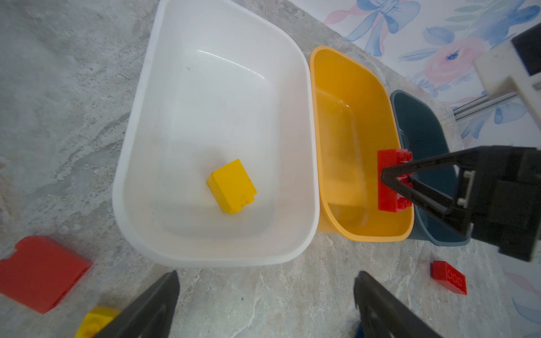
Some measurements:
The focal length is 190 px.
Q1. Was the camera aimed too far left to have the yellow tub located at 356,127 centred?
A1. yes

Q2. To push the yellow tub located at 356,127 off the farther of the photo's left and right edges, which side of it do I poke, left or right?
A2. right

